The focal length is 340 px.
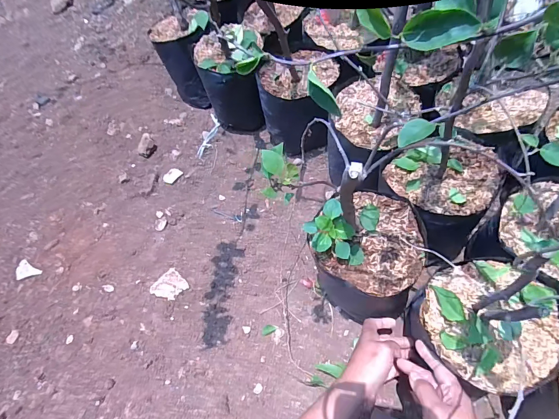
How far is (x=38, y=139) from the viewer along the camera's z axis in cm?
84.2

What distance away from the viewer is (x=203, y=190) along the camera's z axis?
0.747 meters

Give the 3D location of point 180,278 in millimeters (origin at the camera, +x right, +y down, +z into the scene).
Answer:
(-187, 130, 648)

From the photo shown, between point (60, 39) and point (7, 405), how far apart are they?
38.07 inches

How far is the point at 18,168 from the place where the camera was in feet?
2.649

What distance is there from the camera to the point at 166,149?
2.657 ft

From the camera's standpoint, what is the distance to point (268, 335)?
0.574m

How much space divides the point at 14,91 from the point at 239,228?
766mm

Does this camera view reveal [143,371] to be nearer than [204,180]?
Yes

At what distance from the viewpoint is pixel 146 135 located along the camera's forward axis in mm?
809

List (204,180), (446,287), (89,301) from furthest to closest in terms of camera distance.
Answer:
(204,180)
(89,301)
(446,287)

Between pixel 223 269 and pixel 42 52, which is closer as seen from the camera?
pixel 223 269

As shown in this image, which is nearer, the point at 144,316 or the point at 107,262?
the point at 144,316

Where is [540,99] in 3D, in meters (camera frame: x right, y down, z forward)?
(0.392, -0.166, 0.513)

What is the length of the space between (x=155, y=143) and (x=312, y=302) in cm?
51.9

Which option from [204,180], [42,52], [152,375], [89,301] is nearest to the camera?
[152,375]

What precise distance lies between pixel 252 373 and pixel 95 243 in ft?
1.387

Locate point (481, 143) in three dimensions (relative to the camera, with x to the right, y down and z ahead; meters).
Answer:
(0.304, -0.099, 0.514)

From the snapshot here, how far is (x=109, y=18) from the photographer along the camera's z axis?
1.046 meters

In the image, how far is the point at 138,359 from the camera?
581 millimetres

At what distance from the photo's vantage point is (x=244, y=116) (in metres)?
0.749

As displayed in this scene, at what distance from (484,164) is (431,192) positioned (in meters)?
0.092

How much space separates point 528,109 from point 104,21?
1131 millimetres
